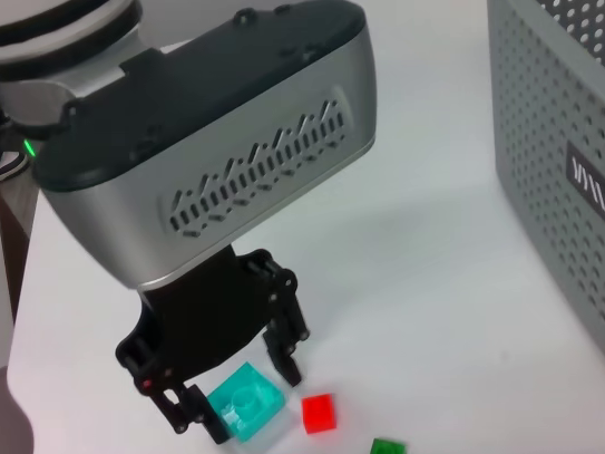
[request] What's the distance to the spot at (36,453) from the camera position?
[reply] ~37.8 centimetres.
[request] In the actual world, the spot at (599,445) is how far from the translucent turquoise block at (249,402)?
[reply] ~17.1 centimetres.
[request] Distance of the translucent turquoise block at (249,402) from the lens?
[reply] ~35.8 centimetres.
